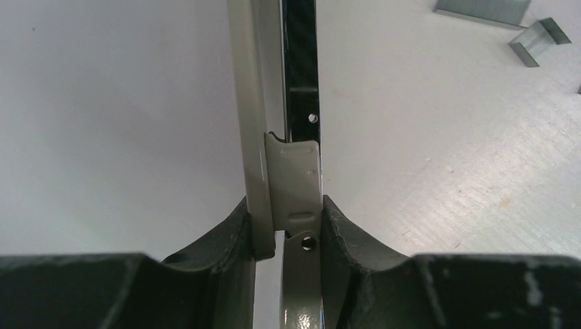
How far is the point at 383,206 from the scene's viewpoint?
0.154m

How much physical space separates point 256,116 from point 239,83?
0.013 m

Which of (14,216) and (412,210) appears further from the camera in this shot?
(14,216)

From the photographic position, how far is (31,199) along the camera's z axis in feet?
0.674

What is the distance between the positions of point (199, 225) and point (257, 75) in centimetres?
11.1

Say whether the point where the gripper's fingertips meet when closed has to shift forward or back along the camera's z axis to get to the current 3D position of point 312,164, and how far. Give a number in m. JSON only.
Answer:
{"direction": "back", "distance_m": 0.032}

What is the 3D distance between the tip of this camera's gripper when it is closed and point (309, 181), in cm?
3.4

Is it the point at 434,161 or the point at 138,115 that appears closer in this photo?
the point at 434,161

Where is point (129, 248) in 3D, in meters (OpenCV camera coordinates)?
(-0.111, 0.055, 0.200)

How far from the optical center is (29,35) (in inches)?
6.54

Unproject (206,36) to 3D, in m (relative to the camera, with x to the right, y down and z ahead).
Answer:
(-0.043, -0.065, 0.146)

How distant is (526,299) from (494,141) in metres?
0.125

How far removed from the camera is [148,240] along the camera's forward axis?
0.637 ft

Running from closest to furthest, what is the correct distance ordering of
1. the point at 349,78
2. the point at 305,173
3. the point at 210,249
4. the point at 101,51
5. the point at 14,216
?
the point at 210,249, the point at 305,173, the point at 349,78, the point at 101,51, the point at 14,216

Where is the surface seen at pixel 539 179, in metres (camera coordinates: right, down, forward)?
(0.113, 0.006, 0.134)

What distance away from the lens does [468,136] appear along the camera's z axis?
0.442ft

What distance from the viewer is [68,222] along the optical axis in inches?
8.06

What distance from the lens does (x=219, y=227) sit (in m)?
0.099

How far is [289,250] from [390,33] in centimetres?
10.3

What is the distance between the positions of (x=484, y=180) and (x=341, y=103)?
77 mm

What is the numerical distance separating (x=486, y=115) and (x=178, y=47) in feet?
0.495

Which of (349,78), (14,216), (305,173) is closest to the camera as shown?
(305,173)

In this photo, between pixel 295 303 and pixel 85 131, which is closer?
pixel 295 303

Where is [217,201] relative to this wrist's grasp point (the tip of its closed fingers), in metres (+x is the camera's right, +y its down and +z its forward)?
(-0.042, 0.003, 0.024)

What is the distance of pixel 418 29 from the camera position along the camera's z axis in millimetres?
126

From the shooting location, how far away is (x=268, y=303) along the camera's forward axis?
0.620 ft

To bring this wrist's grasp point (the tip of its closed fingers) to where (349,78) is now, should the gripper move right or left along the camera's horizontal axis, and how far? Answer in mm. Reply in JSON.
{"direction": "right", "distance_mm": 29}
